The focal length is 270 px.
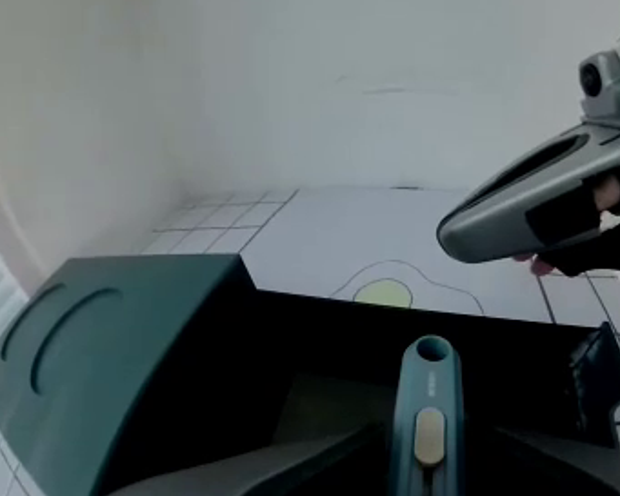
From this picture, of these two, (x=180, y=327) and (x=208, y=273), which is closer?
(x=180, y=327)

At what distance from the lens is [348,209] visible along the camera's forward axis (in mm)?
331

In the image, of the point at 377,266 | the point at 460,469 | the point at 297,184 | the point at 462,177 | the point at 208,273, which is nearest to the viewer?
the point at 460,469

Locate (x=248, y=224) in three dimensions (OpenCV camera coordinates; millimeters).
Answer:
(-77, -29, 362)

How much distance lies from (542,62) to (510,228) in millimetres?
294

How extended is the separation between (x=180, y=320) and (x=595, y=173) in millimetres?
184

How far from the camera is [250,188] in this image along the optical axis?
0.461 m

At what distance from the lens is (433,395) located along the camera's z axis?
9.0cm

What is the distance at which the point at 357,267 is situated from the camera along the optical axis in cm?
23.7

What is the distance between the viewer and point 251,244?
31.6cm

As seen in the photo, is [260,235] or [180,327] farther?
[260,235]

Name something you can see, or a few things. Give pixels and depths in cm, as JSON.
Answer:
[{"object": "open box", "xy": [322, 360], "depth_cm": 16.1}, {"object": "utility knife", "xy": [428, 456], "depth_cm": 7.1}]

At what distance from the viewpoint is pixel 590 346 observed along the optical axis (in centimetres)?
8.0

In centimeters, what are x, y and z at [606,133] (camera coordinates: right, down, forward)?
(11.7, -5.8, 6.9)

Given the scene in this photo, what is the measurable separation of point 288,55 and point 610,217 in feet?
1.252

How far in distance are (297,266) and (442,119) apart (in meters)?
0.244

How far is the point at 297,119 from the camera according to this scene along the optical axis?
0.374 m

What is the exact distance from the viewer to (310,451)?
0.215ft
